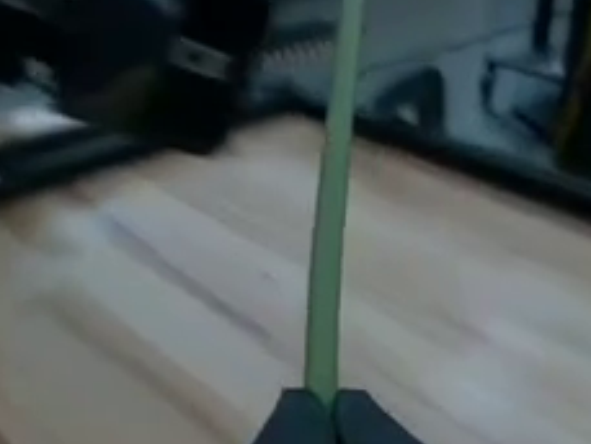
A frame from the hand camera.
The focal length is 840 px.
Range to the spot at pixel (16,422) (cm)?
37.6 cm.
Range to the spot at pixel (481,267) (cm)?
50.3 cm.
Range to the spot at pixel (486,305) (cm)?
46.5 cm.
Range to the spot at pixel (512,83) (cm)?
327.3 cm.
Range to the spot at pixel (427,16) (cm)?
434.8 cm.
